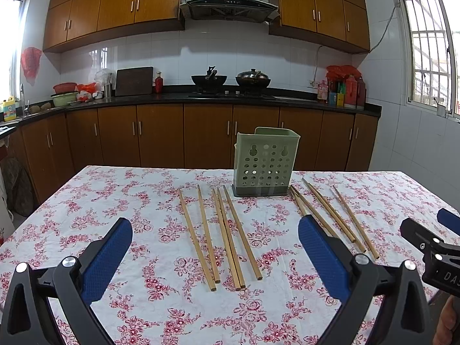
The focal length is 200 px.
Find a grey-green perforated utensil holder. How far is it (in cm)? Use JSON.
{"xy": [265, 154], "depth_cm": 39.7}
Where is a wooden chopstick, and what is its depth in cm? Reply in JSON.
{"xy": [186, 214], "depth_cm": 36.3}
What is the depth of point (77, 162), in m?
1.589
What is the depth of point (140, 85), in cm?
184.5
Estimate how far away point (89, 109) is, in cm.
142.3
